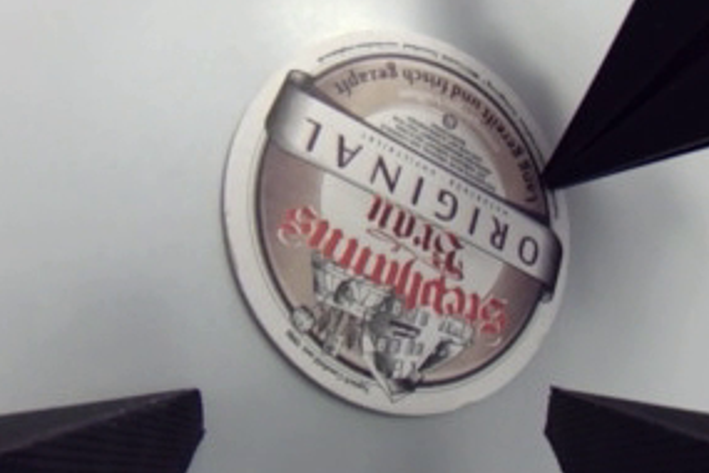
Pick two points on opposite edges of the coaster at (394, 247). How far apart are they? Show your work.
Physical size ≈ 10.0 cm
Opposite edges: (330, 43), (452, 409)
Size in the image = sqrt((452 - 330)^2 + (409 - 43)^2) = 386 px
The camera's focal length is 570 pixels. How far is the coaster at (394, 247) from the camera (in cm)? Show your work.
Depth = focal length * physical size / size in the image = 570 * 10.0 / 386 = 14.8 cm
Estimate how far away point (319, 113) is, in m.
0.136
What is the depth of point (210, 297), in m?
0.121
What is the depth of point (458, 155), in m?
0.152
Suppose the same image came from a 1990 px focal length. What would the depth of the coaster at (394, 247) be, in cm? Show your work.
Depth = focal length * physical size / size in the image = 1990 * 10.0 / 386 = 51.6 cm
